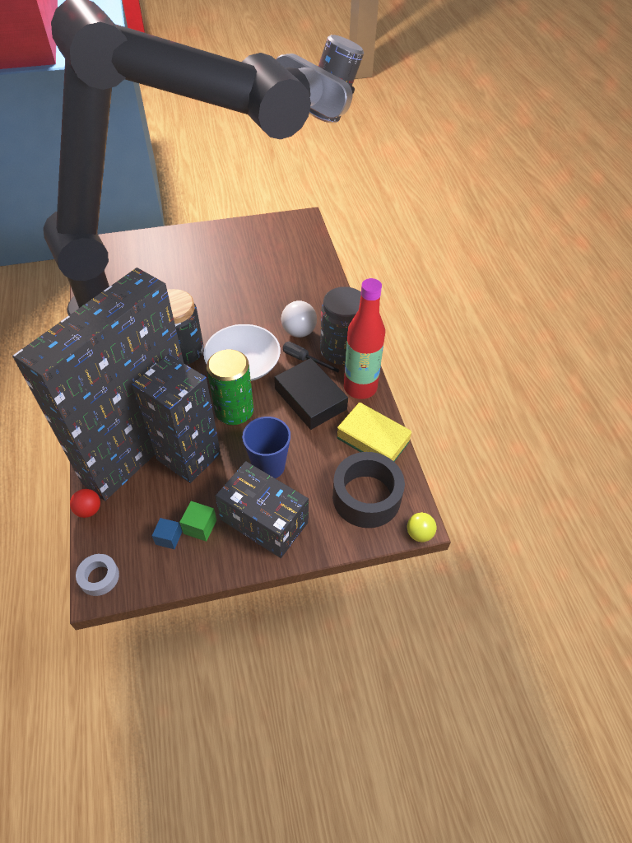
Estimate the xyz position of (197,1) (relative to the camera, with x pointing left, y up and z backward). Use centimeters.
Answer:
(68.7, 244.5, -365.1)

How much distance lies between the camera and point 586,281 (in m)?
2.221

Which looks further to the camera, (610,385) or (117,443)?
(610,385)

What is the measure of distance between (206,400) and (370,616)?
2.683ft

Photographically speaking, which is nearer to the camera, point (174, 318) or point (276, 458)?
point (276, 458)

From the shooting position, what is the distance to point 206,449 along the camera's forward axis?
975 millimetres

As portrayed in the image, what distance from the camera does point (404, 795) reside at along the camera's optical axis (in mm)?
1269

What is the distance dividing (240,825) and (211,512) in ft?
2.410

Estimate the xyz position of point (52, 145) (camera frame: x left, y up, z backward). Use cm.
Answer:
(81.2, 85.0, -193.1)

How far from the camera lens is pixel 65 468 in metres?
1.723

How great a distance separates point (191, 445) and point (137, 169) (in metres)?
1.472

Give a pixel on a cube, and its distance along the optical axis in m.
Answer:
(167, 533), 0.901 m

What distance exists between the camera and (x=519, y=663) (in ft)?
4.689

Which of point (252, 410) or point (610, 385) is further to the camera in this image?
point (610, 385)

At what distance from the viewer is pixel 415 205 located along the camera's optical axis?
2480 mm

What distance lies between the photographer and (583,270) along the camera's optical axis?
225.9 cm

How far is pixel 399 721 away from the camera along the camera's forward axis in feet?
4.434

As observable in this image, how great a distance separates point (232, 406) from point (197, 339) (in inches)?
6.71
